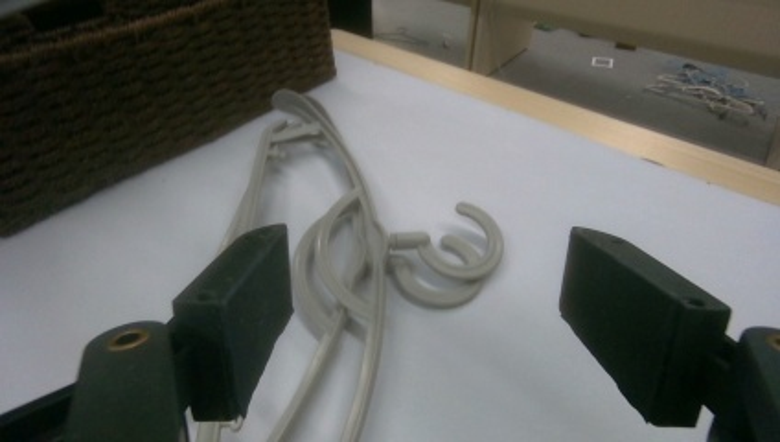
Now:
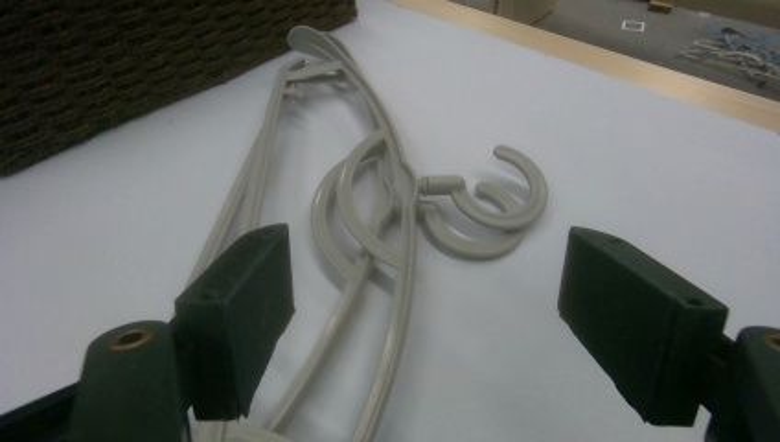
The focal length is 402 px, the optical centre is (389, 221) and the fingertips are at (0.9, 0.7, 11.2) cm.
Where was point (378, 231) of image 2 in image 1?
[351, 284]
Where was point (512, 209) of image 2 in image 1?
[472, 260]
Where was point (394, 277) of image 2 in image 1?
[366, 325]
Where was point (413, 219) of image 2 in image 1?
[383, 271]
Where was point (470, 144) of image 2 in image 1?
[435, 202]
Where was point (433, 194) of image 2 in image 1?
[401, 248]
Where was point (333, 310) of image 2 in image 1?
[312, 357]
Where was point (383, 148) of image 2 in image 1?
[357, 205]
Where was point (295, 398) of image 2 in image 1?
[277, 441]
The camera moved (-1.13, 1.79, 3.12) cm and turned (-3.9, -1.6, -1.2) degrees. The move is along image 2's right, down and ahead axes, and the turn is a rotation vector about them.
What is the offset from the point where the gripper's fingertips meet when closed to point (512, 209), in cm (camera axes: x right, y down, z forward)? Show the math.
Match in image 1: (472, 260)
Lens distortion: small
With the camera's turn undone = (472, 260) rotated by (3.9, 1.6, 1.2) degrees = (483, 235)
Disparity in x = 483 − 512 = -29 px
Pixels from centre = 483 − 389 = 94 px
Depth = (focal length × move right − pixels from centre × move ahead) ÷ disparity = (402 × (-1.13) − 94 × 3.12) ÷ (-29) = (-454.26 − 293.28) ÷ (-29) = -747.54 ÷ (-29) = 25.8 cm
Right of the camera = (x − centre x) × depth ÷ focal length = (512 − 389) × 25.8 ÷ 402 = 7.9 cm
Down from the camera = (y − centre y) × depth ÷ focal length = (209 − 221) × 25.8 ÷ 402 = -0.8 cm
From the fingertips = (right, down, depth) − fingertips = (7.9, -0.8, 25.8) − (0.9, 0.7, 11.2) = (7.0, -1.5, 14.6) cm
Between the fingers? no
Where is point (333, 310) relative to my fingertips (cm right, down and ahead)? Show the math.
Match in image 1: (312, 357)
Lens distortion: small, but the parallax is too slight for a reliable depth
Estimated depth ≈ 21.1 cm
Right of the camera = (x − centre x) × depth ÷ focal length = (333 − 389) × 21.1 ÷ 402 = -2.9 cm
Down from the camera = (y − centre y) × depth ÷ focal length = (310 − 221) × 21.1 ÷ 402 = 4.7 cm
From the fingertips = (right, down, depth) − fingertips = (-2.9, 4.7, 21.1) − (0.9, 0.7, 11.2) = (-3.8, 4.0, 9.9) cm
Between the fingers? no
